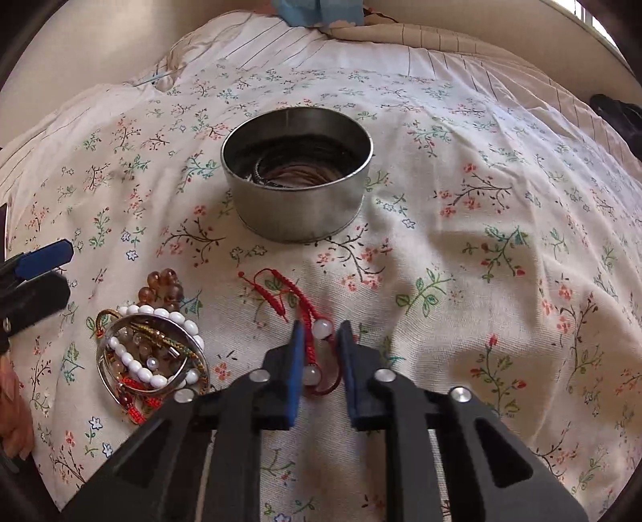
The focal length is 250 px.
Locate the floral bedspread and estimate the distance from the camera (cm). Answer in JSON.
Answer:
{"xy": [502, 249], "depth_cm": 11.6}

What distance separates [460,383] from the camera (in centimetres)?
9.5

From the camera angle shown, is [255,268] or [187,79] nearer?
[255,268]

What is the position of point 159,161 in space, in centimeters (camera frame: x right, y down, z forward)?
(-19.8, -13.1, 23.1)

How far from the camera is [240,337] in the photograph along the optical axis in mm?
122

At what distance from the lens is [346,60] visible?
0.397 meters

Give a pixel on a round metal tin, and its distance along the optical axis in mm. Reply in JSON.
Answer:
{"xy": [299, 200], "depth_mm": 126}

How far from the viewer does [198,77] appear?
1.176 ft

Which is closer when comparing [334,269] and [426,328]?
[426,328]

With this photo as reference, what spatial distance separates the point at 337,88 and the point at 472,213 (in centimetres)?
26.7

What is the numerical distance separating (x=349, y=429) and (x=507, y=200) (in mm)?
170

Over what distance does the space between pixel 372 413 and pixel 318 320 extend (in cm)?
6.6

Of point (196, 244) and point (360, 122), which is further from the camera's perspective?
point (360, 122)

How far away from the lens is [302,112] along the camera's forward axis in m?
0.164

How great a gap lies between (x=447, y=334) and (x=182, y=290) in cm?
15.3

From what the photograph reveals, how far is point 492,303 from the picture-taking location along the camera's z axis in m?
0.106

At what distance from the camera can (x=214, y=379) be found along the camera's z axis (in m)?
0.110

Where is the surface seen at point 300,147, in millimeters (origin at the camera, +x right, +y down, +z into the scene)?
(-18, -101, 186)

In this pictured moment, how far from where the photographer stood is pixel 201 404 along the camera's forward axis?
0.066 meters
